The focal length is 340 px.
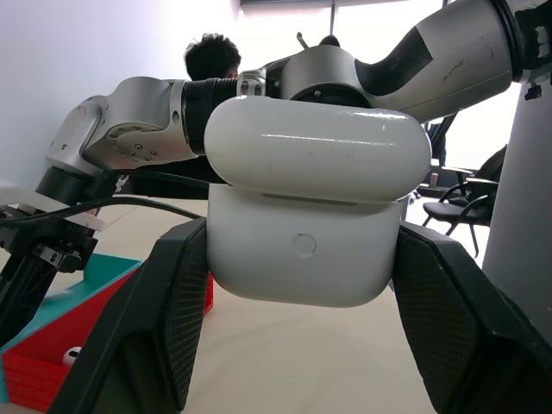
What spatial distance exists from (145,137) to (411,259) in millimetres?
231

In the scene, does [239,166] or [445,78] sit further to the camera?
[445,78]

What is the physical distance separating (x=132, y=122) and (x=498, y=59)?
9.69 inches

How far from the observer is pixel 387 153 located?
0.075 m

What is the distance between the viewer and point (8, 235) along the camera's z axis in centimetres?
25.7

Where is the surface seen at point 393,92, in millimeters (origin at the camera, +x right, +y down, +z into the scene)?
(77, -76, 221)

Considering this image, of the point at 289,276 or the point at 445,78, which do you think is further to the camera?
the point at 445,78

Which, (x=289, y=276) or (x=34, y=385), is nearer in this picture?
(x=289, y=276)

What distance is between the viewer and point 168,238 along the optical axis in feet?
0.263

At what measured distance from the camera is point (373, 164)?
7.5 centimetres

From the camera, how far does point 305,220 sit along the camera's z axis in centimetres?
8.5

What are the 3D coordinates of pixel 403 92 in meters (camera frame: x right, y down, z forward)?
(0.083, -0.076, 0.219)

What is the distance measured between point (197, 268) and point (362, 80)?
19.4cm

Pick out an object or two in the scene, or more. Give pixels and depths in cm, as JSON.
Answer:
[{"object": "white case", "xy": [315, 207], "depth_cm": 8.5}]

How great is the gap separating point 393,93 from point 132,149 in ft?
0.656

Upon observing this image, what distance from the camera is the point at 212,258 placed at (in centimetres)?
9.0

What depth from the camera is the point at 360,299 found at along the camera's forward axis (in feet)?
0.290

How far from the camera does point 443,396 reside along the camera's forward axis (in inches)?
2.67
